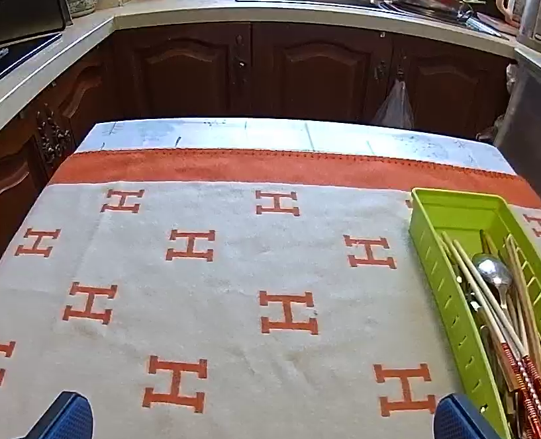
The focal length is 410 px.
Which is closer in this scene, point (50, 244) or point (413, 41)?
point (50, 244)

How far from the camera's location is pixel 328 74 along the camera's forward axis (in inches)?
40.23

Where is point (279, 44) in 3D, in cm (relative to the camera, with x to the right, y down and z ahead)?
(2.5, -44.8, 97.0)

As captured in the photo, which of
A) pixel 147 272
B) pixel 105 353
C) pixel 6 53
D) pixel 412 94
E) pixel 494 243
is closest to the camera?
pixel 105 353

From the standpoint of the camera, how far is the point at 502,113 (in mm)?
1061

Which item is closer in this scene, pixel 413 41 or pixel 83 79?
pixel 83 79

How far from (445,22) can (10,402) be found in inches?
49.62

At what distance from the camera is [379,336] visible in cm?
31.4

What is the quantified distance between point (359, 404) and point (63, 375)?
0.748 ft

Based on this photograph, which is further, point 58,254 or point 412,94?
point 412,94

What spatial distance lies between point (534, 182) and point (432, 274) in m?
0.755

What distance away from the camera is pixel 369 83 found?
3.393 feet

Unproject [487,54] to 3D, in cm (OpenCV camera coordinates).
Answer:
(59.3, -47.9, 95.2)

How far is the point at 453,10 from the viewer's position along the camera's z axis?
1053 mm

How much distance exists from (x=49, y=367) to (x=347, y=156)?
42.7 cm

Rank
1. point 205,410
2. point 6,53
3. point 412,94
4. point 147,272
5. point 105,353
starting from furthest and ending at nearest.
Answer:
point 412,94, point 6,53, point 147,272, point 105,353, point 205,410

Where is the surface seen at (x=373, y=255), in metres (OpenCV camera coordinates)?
(0.100, 0.034, 0.387)

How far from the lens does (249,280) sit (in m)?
0.356

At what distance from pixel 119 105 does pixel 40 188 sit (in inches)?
18.32

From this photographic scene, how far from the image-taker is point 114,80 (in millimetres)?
976

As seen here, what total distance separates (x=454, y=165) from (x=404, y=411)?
0.382 meters

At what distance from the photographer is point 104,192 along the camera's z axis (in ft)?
1.492

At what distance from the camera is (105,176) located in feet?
1.575
